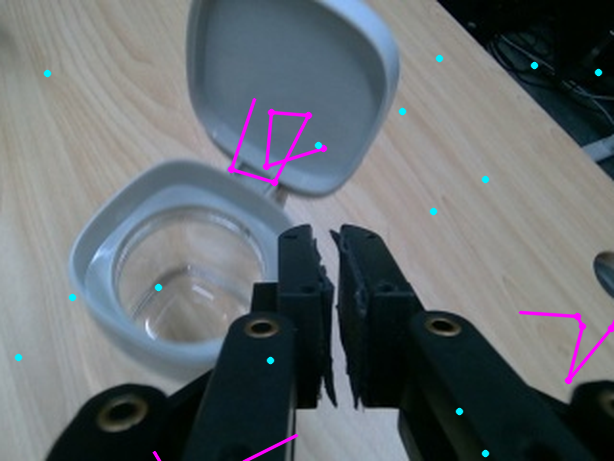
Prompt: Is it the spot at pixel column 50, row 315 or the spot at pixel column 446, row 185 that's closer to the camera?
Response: The spot at pixel column 50, row 315

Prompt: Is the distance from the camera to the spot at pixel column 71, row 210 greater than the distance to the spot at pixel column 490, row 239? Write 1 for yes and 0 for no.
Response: 0

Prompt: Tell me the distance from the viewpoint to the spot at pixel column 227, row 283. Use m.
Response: 0.257m

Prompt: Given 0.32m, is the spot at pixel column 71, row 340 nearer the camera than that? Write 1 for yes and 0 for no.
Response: 1

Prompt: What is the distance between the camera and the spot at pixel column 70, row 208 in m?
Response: 0.257m

